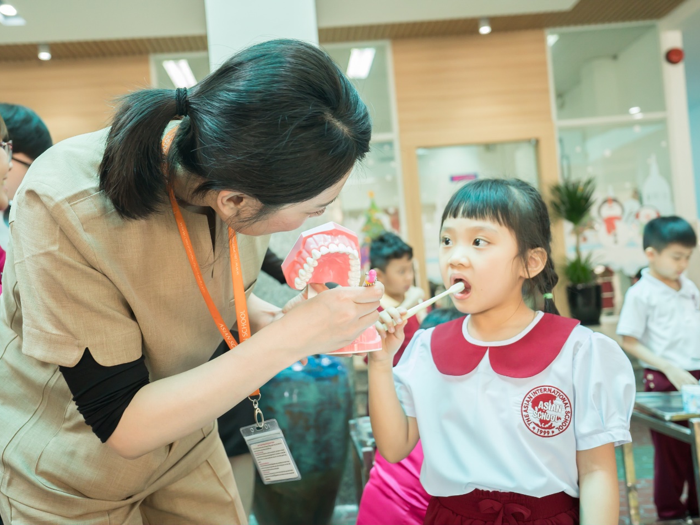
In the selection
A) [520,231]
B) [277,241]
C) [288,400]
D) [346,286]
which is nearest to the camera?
[346,286]

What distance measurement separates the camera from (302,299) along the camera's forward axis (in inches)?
51.6

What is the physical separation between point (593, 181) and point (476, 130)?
1.41 meters

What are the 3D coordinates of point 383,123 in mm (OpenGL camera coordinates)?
(368, 1525, -6481)

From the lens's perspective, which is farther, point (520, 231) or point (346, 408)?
point (346, 408)

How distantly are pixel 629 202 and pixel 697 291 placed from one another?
141 inches

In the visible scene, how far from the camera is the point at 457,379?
4.60 feet

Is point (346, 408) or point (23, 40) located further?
point (23, 40)

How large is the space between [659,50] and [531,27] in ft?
4.69

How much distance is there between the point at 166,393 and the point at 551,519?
2.88ft

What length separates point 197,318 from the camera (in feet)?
3.77

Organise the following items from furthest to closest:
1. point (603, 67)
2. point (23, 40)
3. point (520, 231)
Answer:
point (603, 67), point (23, 40), point (520, 231)

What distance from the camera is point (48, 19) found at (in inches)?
205

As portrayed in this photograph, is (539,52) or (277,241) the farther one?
(539,52)

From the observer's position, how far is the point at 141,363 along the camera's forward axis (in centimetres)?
102

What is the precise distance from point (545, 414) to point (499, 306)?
283 millimetres

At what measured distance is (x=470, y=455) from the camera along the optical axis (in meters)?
1.33

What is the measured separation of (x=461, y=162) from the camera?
6.43 metres

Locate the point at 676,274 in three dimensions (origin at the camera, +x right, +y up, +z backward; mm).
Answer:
(1710, -61, -3125)

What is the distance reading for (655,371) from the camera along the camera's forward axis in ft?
10.2

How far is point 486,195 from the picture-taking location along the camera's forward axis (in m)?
1.42

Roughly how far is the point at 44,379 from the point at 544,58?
21.2ft

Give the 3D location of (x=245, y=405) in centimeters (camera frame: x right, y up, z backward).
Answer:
(-40, -55, -225)
